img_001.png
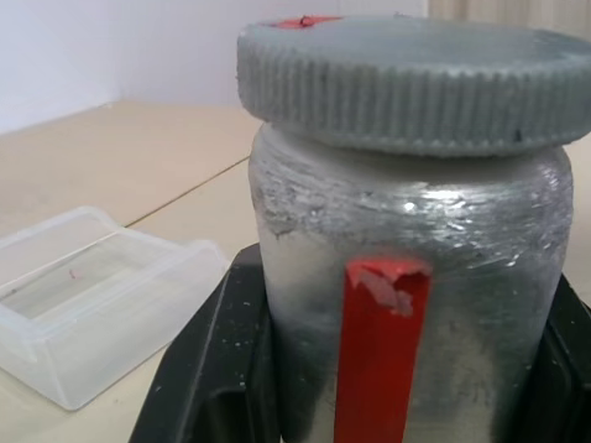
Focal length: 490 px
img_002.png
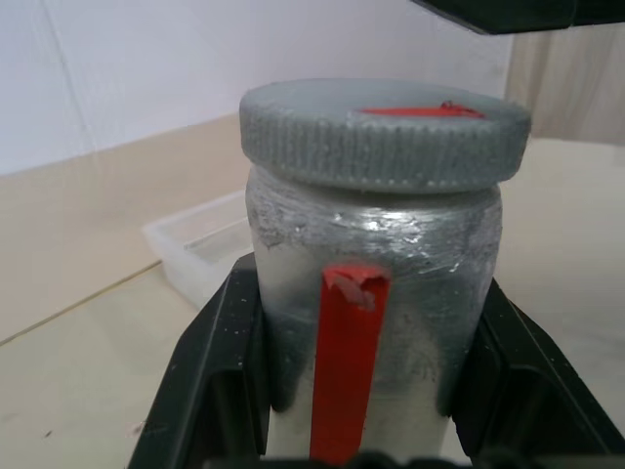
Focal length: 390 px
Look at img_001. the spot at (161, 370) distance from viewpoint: 6.4 cm
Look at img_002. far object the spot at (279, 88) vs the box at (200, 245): the box at (200, 245)
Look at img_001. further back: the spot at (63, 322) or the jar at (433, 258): the spot at (63, 322)
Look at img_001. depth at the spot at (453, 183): 5.4 cm
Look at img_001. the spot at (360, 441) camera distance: 6.5 cm
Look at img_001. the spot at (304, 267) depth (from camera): 6.1 cm
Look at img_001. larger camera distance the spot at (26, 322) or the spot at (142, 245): the spot at (142, 245)
